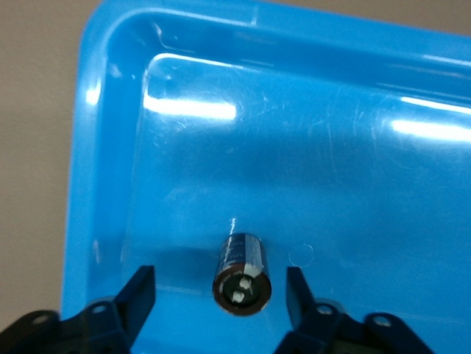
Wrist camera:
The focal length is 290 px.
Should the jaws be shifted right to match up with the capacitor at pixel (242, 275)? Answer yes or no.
yes
